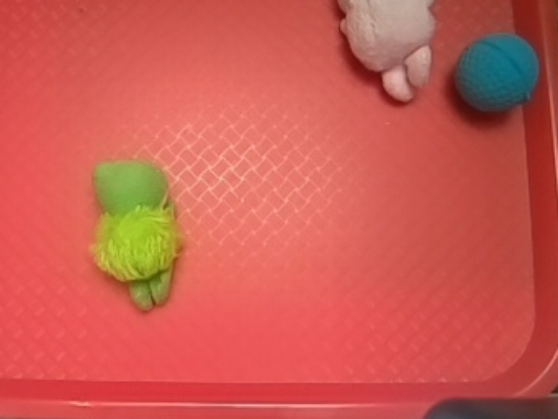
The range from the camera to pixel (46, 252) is two hundred eighty-one millimetres.
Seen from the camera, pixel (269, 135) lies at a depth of three hundred twelve millimetres.
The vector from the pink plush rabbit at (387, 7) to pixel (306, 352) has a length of one hundred ninety-five millimetres.
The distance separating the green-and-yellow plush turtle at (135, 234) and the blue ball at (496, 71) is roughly two hundred twelve millimetres.
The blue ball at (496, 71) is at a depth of three hundred twelve millimetres.
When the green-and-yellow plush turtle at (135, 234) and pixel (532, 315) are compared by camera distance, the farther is pixel (532, 315).
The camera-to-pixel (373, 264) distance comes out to three hundred eight millimetres.
